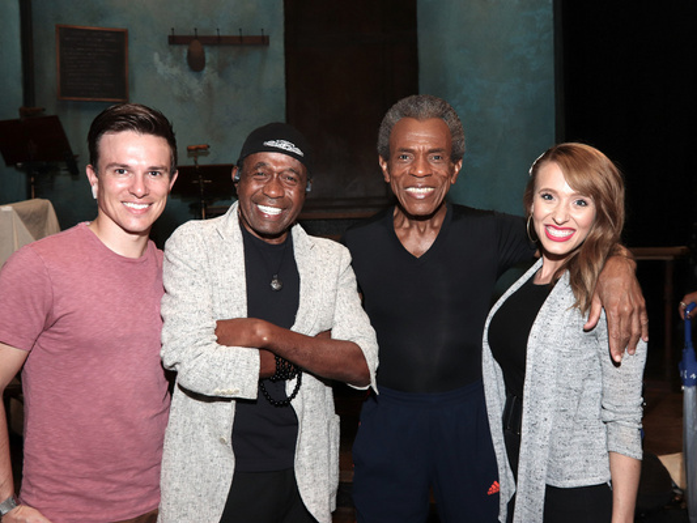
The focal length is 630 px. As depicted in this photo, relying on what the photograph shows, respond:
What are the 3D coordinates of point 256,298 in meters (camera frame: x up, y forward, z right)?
(-0.10, 1.68, -0.24)

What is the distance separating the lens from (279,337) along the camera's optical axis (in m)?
1.55

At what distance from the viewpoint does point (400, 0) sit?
6912mm

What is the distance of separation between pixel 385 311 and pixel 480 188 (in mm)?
4654

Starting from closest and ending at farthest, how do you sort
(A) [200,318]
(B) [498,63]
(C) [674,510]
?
(A) [200,318] < (C) [674,510] < (B) [498,63]

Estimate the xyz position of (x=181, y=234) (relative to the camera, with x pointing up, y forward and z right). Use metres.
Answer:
(0.07, 1.66, -0.44)

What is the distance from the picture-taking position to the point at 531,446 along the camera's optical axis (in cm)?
165

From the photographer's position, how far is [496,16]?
6.32 metres

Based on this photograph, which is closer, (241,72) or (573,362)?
(573,362)

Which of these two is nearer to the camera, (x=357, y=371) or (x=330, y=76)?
(x=357, y=371)

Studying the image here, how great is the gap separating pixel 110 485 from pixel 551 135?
5.74 metres

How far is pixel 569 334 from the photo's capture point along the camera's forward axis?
5.23 feet

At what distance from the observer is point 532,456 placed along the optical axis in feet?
5.38

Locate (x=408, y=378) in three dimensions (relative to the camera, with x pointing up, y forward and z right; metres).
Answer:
(-0.36, 1.95, 0.19)

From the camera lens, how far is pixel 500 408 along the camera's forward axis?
1837 mm

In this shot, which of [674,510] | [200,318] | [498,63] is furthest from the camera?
[498,63]

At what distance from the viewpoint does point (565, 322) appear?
5.26 feet

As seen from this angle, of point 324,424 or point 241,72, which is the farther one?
point 241,72

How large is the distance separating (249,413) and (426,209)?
33.8 inches

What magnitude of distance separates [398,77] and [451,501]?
227 inches

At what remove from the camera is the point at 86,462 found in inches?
59.2

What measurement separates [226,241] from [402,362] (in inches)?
26.3

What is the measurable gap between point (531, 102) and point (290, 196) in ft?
16.9
